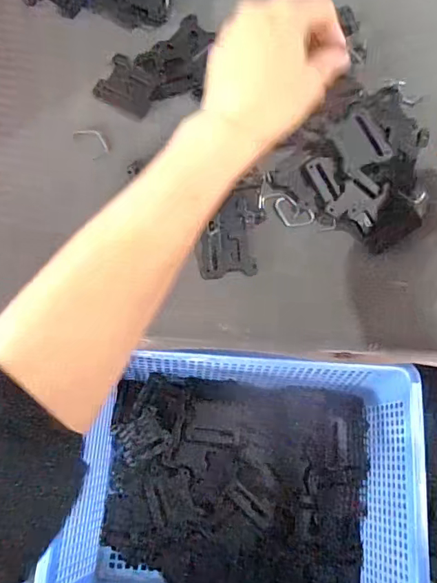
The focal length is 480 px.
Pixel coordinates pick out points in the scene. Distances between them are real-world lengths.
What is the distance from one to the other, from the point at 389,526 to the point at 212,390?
200 millimetres

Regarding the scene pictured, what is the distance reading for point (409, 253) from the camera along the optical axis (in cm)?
39.0

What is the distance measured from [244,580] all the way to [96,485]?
166mm

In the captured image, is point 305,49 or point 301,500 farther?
point 301,500

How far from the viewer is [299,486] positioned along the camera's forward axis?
45.0 cm

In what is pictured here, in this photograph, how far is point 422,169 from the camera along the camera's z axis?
0.396m

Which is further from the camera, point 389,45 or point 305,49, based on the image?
point 389,45

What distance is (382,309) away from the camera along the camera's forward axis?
1.264ft

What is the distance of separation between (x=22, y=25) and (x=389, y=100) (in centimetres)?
32.8

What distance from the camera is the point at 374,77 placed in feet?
1.382

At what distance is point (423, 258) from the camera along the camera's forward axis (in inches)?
15.31

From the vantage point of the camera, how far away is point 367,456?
46.2 cm

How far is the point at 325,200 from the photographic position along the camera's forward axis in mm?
392

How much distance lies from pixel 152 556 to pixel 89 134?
0.386 meters

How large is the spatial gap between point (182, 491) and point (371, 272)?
0.881 feet

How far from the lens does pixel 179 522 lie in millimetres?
446

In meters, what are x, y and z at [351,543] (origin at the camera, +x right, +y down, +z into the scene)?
(0.126, 0.239, 0.443)

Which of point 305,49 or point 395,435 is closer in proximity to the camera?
point 305,49

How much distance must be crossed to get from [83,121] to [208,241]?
153 mm

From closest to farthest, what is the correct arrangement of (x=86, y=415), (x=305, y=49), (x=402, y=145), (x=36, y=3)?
(x=86, y=415) → (x=305, y=49) → (x=402, y=145) → (x=36, y=3)

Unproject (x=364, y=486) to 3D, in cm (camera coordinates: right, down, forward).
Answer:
(14.1, 18.9, 45.5)

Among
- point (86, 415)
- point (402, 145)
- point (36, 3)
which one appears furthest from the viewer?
point (36, 3)

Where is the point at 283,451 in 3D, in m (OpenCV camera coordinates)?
(0.064, 0.155, 0.458)
